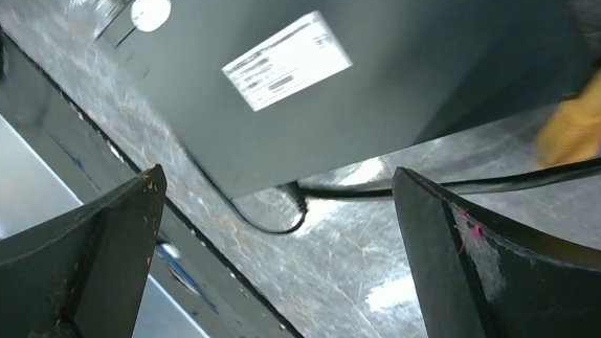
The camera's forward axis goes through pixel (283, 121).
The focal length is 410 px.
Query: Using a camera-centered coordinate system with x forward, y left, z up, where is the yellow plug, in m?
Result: (0.121, -0.087, -0.003)
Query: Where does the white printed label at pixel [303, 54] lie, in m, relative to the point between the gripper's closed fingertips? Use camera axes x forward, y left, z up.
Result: (-0.009, -0.008, 0.043)
